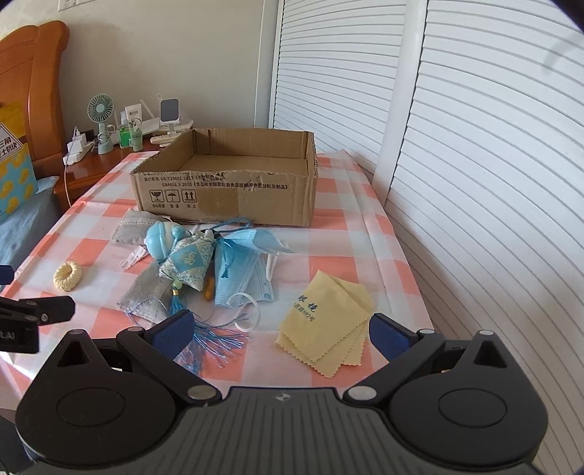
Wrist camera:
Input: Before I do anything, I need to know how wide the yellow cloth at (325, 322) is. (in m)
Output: 0.076
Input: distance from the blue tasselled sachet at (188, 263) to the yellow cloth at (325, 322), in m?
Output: 0.144
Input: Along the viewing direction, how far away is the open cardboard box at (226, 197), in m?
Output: 0.340
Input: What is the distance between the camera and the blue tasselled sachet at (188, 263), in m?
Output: 0.260
